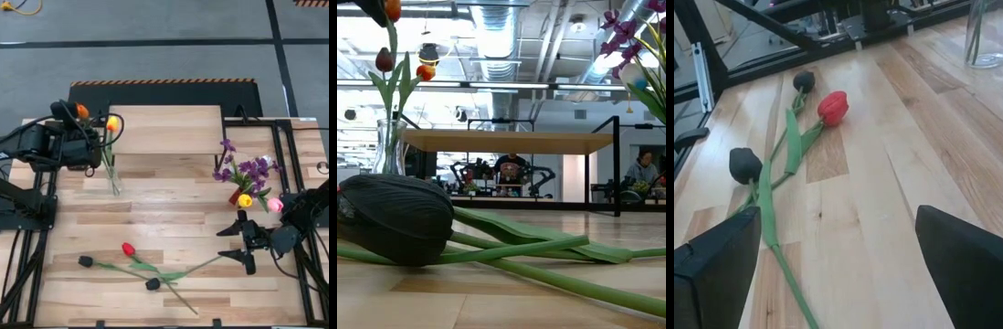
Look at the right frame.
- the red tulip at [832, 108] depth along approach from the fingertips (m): 0.281
